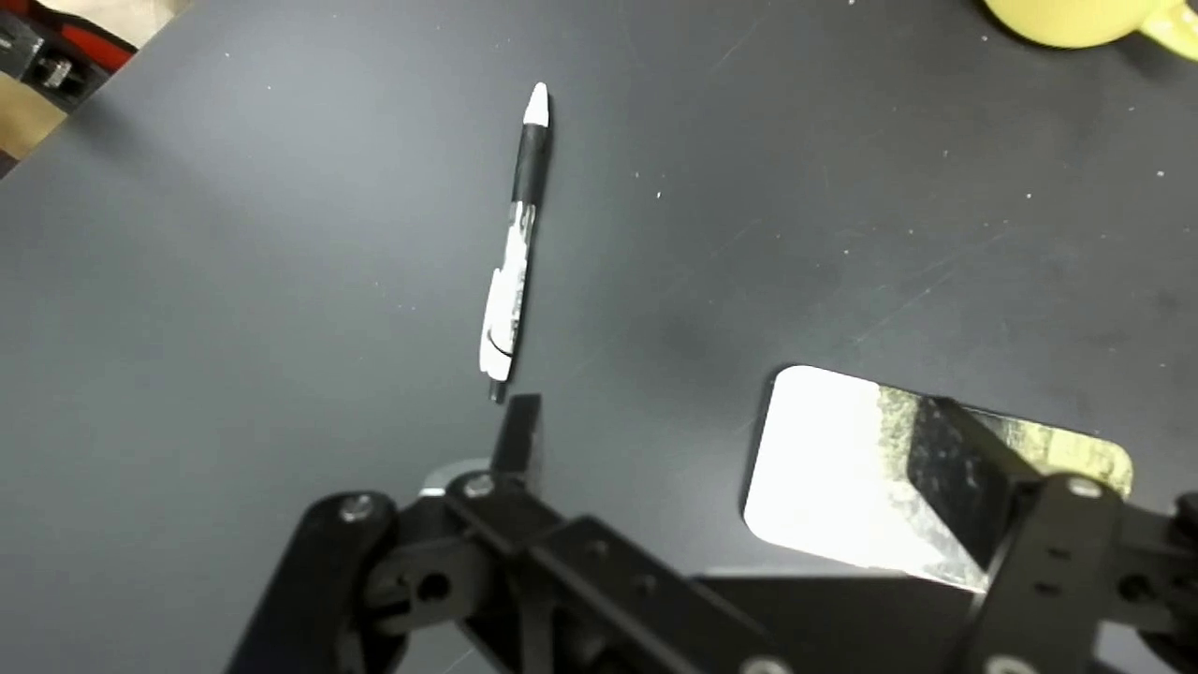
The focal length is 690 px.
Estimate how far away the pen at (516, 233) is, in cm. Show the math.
Physical span ≈ 14.0 cm
Edge pixels: (489, 394), (542, 84)
Span in pixels = √((542 − 489)² + (394 − 84)²) = 314 px
Depth = focal length × physical span ÷ span in pixels = 690 × 14.0 ÷ 314 = 30.8 cm
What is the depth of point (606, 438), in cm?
29.8
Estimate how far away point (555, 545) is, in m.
0.09
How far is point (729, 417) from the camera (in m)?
0.30
